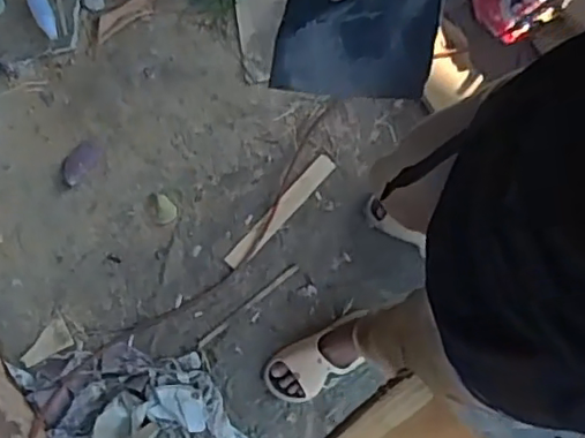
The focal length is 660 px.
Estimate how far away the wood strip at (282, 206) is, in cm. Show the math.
Edges: (330, 158), (229, 268)
True span ≈ 33.7 cm
Span in pixels = √((330 − 229)² + (268 − 158)²) = 149 px
Depth = focal length × true span / span in pixels = 660 × 33.7 / 149 = 149.3 cm
